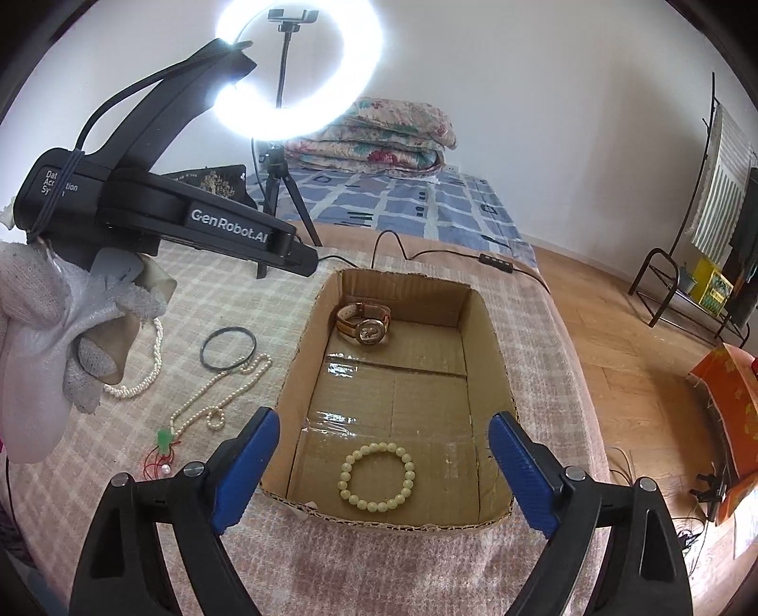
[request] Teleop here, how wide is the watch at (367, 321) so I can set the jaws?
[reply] 5.8 cm
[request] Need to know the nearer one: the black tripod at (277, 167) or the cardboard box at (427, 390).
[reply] the cardboard box
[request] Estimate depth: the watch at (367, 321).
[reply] 30.6 cm
